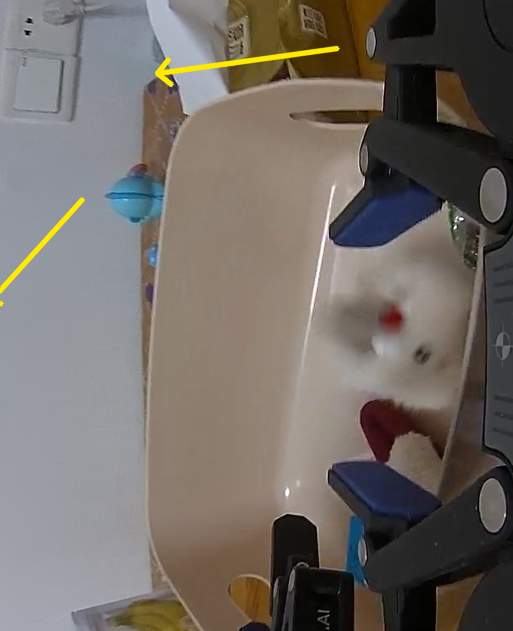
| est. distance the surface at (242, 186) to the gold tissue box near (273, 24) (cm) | 10.7 |
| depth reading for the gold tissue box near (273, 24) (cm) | 29.1 |
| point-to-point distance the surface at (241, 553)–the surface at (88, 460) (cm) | 31.7 |
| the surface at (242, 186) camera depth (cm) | 31.1 |
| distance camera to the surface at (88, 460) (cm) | 60.0 |
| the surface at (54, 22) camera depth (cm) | 52.5 |
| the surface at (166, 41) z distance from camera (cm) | 30.8 |
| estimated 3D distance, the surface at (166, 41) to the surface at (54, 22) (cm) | 33.1 |
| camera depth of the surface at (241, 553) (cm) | 34.9 |
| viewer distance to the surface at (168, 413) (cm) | 33.1 |
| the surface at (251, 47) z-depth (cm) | 30.2 |
